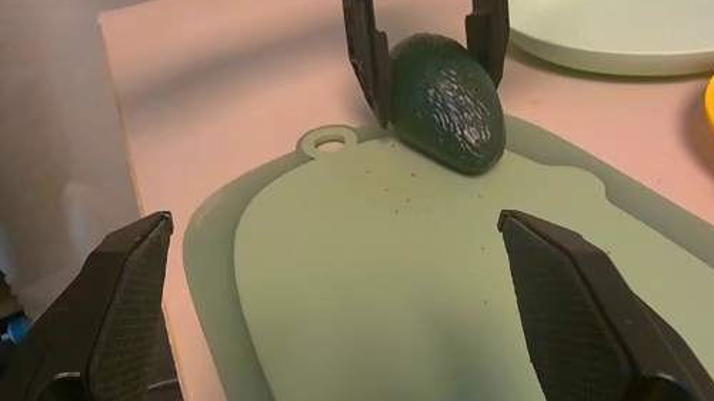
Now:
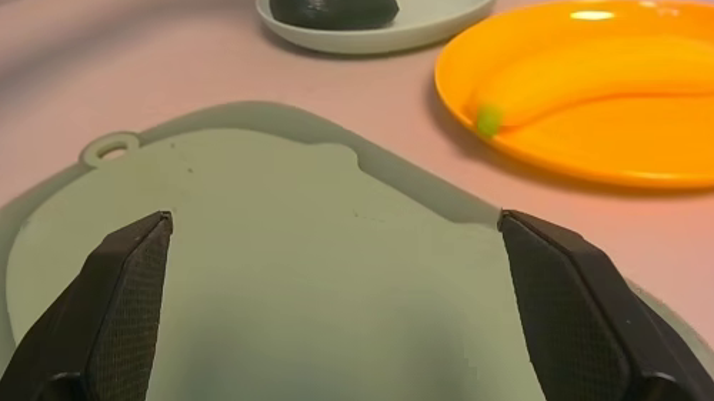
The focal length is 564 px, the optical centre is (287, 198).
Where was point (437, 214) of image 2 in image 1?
[708, 266]
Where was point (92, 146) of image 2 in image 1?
[309, 135]
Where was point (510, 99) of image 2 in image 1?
out of view
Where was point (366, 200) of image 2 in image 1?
[617, 236]
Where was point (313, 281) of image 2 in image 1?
hidden
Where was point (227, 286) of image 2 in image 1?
[462, 305]
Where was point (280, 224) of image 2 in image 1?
hidden
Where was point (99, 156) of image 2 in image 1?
[315, 146]
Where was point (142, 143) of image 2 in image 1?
[359, 139]
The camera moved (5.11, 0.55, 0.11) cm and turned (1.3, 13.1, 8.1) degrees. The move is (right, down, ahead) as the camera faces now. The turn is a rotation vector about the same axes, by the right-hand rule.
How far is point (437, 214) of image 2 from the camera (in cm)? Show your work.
Match in image 1: (708, 266)
Lens distortion: too large to triangulate
Depth by eye ≈ 26.5 cm
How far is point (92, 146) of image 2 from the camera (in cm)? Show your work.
Match in image 1: (309, 135)
Lens distortion: small
With the camera's turn undone = (309, 135) rotated by (-1.3, -13.1, -8.1) degrees = (171, 154)
Parallax in x = 171 - 92 = 79 px
Pixels from centre = 171 - 287 = -116 px
Depth = (focal length * move right - pixels from centre * move ahead) / parallax = (564 * 5.11 - (-116) * 0.11) / 79 = (2882.04 - (-12.76)) / 79 = 2894.8 / 79 = 36.6 cm
